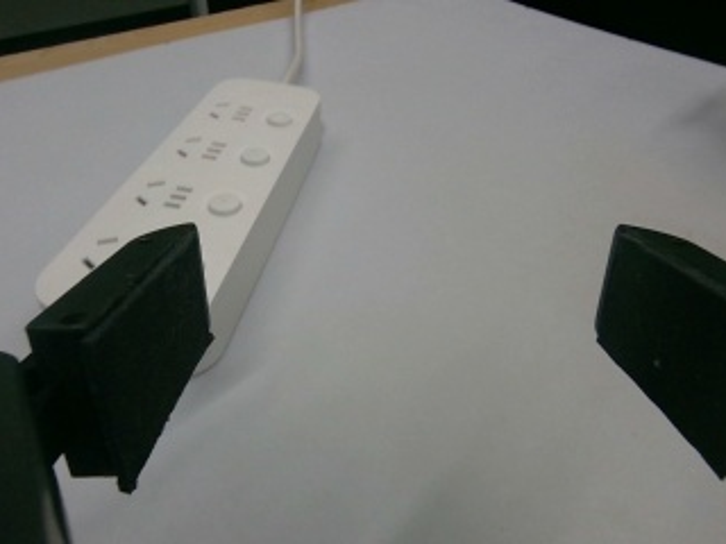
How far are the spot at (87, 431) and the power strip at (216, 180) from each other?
Approximately 185mm.
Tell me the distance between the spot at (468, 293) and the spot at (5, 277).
Best guess: 219mm.
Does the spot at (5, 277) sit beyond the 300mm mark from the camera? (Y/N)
N
